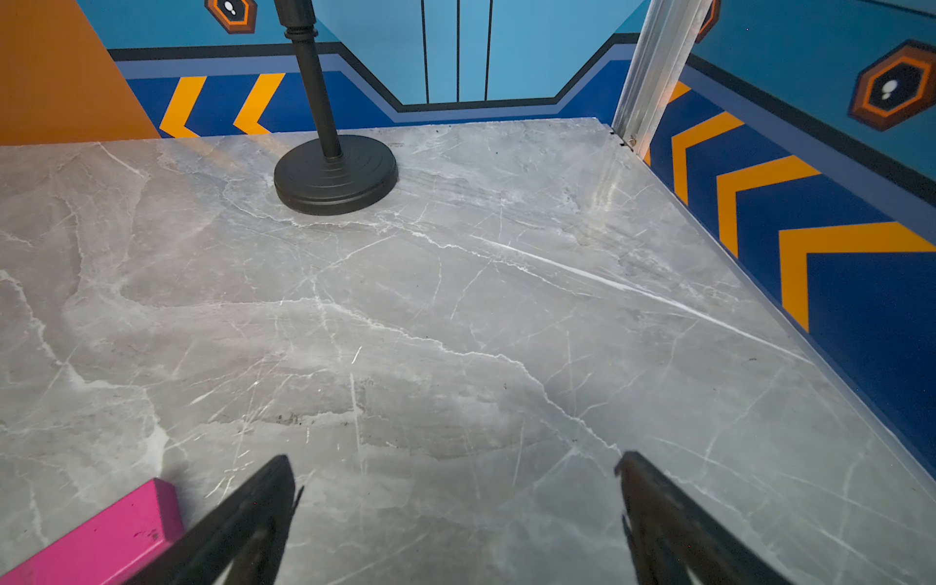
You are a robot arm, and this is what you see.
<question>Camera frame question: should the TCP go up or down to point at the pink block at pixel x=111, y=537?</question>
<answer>Down.</answer>
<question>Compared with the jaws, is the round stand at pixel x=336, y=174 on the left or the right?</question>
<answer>Left.</answer>
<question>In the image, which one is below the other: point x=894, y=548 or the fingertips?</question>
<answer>Point x=894, y=548.</answer>
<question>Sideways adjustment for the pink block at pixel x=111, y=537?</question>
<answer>Left 145 millimetres.</answer>
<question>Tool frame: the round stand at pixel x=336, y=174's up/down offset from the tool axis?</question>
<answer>Up 38 millimetres.</answer>
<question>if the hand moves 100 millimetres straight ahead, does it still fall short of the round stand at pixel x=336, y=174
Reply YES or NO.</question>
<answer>YES.</answer>
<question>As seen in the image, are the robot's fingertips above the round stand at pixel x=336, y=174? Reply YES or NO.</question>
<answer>NO.</answer>
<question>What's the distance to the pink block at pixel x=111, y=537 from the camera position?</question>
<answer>Approximately 136 millimetres.</answer>
